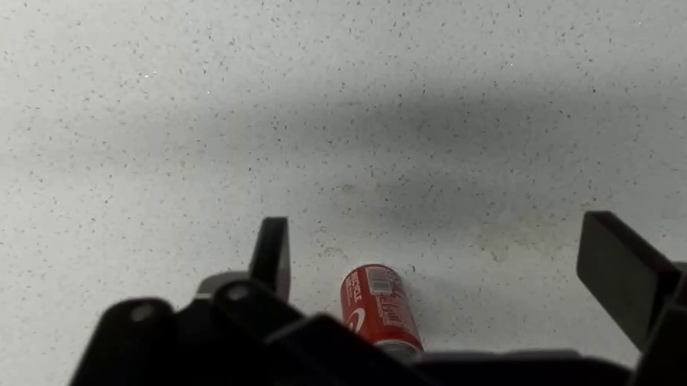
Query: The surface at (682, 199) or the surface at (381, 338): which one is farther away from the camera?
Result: the surface at (682, 199)
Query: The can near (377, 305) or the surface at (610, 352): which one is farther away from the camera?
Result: the surface at (610, 352)
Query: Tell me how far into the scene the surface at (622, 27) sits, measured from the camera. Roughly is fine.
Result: ~41 centimetres
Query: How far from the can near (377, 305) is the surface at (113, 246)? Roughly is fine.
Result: ~22 centimetres
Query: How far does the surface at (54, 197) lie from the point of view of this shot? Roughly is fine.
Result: ~43 centimetres
